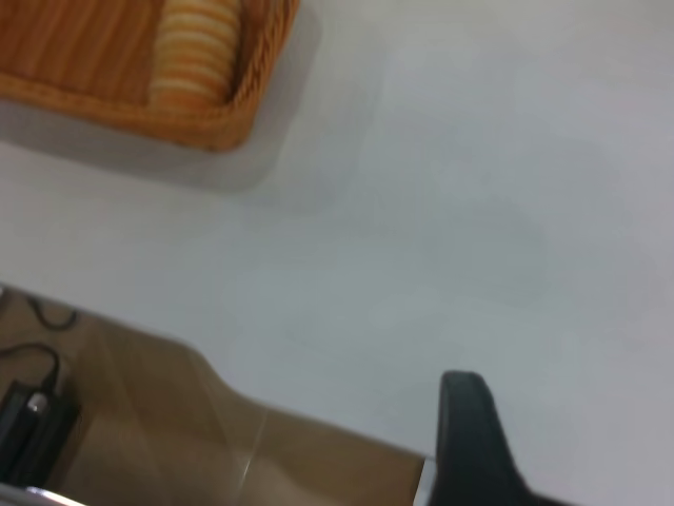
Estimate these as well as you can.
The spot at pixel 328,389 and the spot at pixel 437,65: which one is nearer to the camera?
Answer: Pretty sure it's the spot at pixel 328,389.
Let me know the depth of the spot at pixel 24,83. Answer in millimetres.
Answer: 441mm.
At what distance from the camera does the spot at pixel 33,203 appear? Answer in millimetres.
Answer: Looks like 500mm.
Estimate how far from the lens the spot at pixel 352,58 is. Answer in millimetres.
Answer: 558mm.
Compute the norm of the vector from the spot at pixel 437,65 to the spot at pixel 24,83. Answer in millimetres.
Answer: They're about 326mm apart.
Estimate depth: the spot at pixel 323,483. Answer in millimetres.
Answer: It's roughly 1291mm from the lens.
